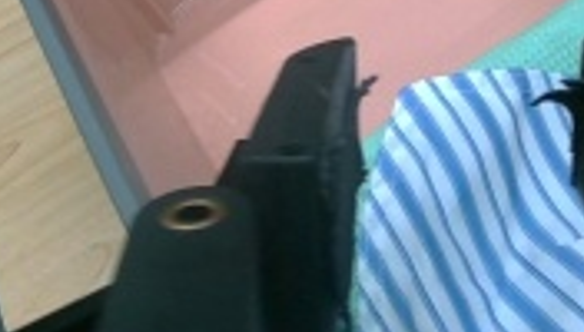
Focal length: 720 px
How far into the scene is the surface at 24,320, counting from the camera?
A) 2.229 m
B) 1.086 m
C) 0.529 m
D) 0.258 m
D) 0.258 m

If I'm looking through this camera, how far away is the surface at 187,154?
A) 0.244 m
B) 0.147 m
A) 0.244 m

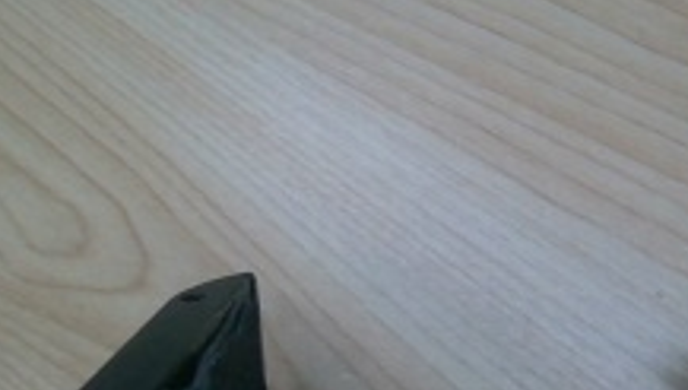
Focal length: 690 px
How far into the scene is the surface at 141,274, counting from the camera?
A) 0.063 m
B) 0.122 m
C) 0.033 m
B) 0.122 m

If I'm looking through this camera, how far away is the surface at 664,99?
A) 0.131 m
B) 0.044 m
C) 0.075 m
A) 0.131 m

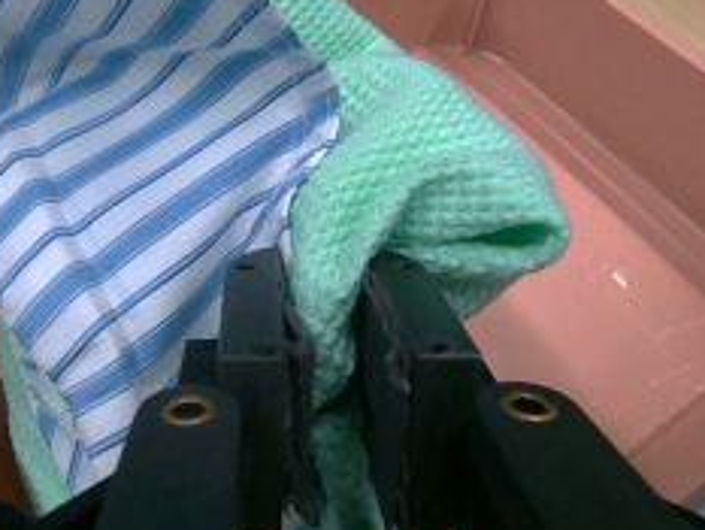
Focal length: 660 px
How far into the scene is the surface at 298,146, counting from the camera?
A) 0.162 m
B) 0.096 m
B) 0.096 m

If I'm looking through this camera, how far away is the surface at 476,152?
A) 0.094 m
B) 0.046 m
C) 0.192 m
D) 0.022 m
A) 0.094 m

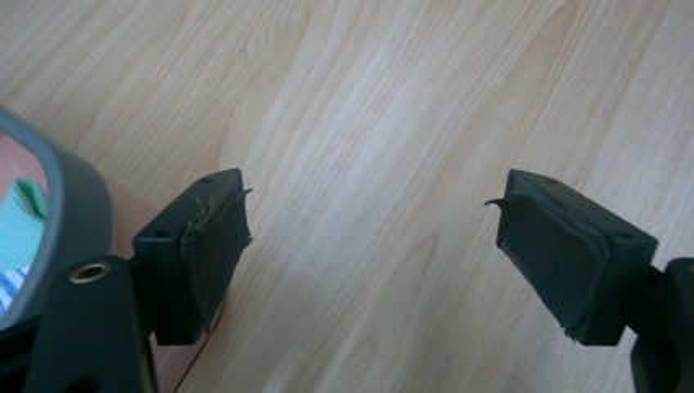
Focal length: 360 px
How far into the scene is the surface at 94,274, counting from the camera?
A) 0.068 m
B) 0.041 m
A) 0.068 m

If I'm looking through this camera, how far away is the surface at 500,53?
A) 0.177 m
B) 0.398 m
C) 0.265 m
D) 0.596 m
A) 0.177 m

